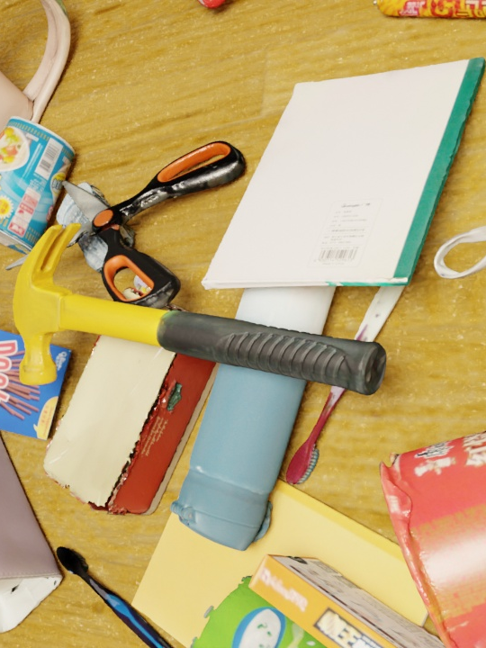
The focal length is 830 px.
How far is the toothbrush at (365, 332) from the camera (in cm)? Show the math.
Edges: (392, 286), (291, 485)
Real size across the line of sight ~ 15.7 cm
Size in the image = sqrt((392 - 291)**2 + (485 - 286)**2) = 223 px
Depth = focal length * real size / size in the image = 830 * 15.7 / 223 = 58.4 cm
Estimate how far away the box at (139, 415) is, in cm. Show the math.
Edges: (162, 349), (92, 508)
Real size across the line of sight ~ 13.8 cm
Size in the image = sqrt((162 - 92)**2 + (508 - 349)**2) = 174 px
Depth = focal length * real size / size in the image = 830 * 13.8 / 174 = 65.8 cm
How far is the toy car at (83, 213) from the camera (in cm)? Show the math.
Edges: (81, 183), (132, 245)
Real size across the line of sight ~ 7.4 cm
Size in the image = sqrt((132 - 81)**2 + (245 - 183)**2) = 80 px
Depth = focal length * real size / size in the image = 830 * 7.4 / 80 = 76.8 cm
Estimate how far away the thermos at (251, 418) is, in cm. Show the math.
Edges: (298, 288), (213, 542)
Real size across the line of sight ~ 19.0 cm
Size in the image = sqrt((298 - 213)**2 + (542 - 288)**2) = 268 px
Depth = focal length * real size / size in the image = 830 * 19.0 / 268 = 58.8 cm
